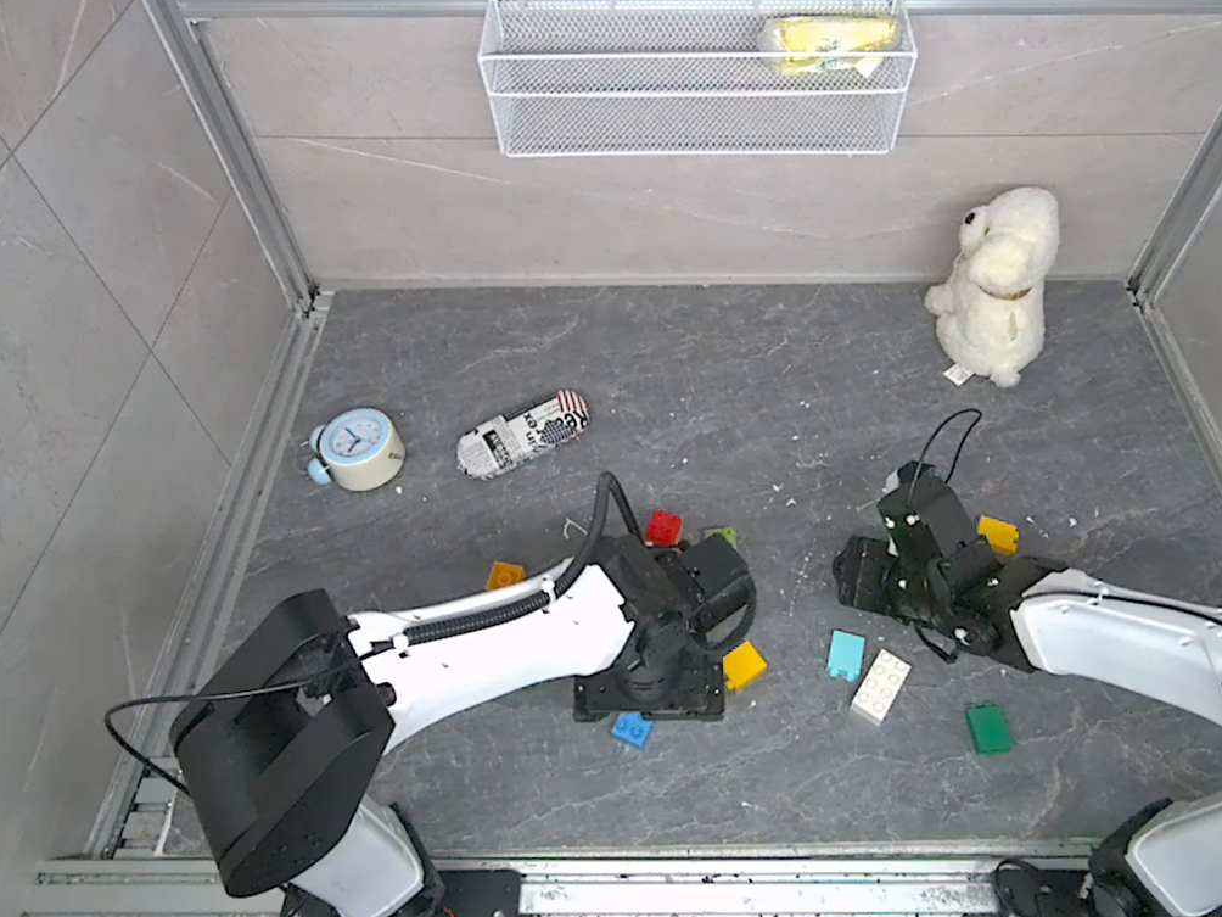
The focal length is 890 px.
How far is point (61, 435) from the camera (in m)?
0.804
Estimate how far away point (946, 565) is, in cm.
70.7
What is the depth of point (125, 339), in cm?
90.5
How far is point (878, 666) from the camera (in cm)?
87.5
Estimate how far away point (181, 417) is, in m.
1.009
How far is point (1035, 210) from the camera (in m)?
1.021
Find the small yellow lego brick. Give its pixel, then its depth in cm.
(1002, 536), 97.8 cm
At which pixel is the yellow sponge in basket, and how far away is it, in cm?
(814, 43), 86.4 cm
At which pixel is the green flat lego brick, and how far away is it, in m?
(988, 725), 0.844 m
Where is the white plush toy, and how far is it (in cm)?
(991, 309), 106.6 cm
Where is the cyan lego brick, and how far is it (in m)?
(847, 650), 0.892 m
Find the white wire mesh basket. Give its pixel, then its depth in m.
(758, 72), 0.918 m
